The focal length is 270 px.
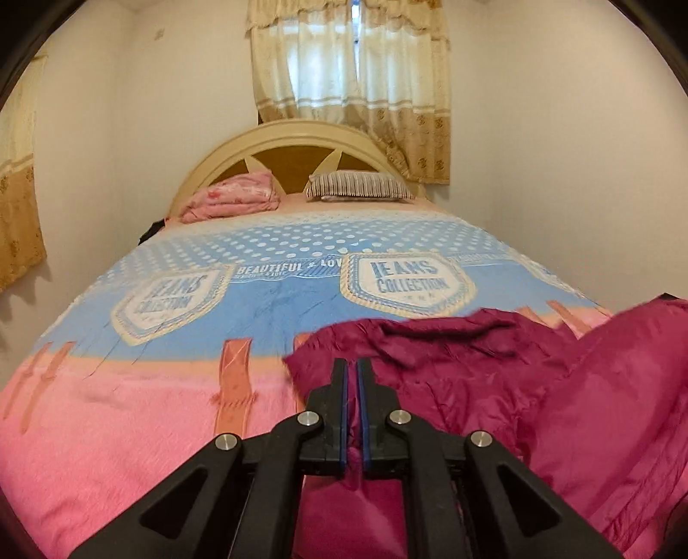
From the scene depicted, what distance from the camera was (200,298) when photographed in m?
0.517

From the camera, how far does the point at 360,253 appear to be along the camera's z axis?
0.743m

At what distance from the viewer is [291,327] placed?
44.3 cm

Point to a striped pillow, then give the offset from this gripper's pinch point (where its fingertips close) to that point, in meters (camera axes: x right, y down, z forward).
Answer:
[357,186], offset (0.062, -0.659, 1.301)

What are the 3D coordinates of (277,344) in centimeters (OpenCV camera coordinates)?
(-11.0, 7.9, 40.4)

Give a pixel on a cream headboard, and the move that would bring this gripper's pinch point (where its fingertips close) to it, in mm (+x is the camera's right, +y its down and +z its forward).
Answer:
(297,142), offset (-326, -1038, 1382)

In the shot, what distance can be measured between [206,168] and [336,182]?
3.064 feet

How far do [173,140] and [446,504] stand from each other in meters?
2.157

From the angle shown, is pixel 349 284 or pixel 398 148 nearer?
pixel 349 284

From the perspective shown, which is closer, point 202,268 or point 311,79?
point 202,268

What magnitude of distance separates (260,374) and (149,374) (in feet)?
0.631

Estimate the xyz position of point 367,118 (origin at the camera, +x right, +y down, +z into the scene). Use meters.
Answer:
(0.144, -1.208, 1.521)

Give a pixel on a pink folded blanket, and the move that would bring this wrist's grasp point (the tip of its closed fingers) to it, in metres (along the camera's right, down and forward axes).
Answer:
(232,198), offset (-0.598, -0.540, 1.099)

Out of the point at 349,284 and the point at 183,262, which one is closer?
the point at 349,284

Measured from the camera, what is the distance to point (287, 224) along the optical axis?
1032mm

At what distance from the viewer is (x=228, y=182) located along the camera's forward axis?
4.616 ft

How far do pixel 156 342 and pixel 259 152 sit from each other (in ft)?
5.049

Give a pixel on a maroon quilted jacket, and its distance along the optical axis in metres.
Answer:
(495, 366), 0.326 metres

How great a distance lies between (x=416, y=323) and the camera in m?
0.400

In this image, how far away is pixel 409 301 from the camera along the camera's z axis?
52.4 cm

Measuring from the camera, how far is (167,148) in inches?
53.85
